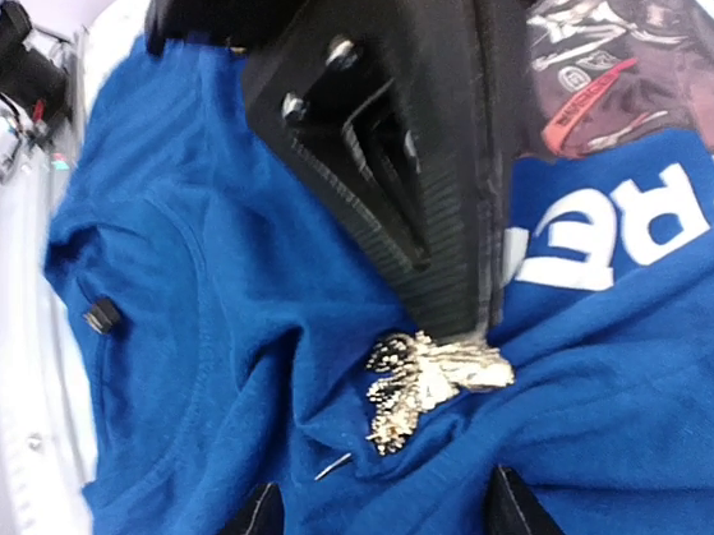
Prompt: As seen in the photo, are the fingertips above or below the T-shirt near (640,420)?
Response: below

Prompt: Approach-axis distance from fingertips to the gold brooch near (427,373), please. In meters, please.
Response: 0.018

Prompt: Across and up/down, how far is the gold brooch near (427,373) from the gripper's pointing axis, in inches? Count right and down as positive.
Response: 0.5, -1.0

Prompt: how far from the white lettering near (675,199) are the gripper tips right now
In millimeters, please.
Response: 117

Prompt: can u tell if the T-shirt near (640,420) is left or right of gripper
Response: right

